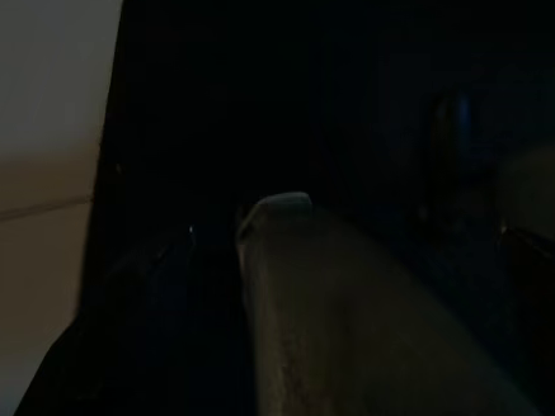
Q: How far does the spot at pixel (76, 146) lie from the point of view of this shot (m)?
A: around 0.555 metres
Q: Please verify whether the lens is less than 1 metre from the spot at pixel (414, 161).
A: yep
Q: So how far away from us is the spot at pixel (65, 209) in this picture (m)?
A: around 0.557 metres
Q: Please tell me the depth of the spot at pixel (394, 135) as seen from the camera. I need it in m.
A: around 0.601 metres
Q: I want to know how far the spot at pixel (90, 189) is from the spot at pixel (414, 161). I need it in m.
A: around 0.374 metres
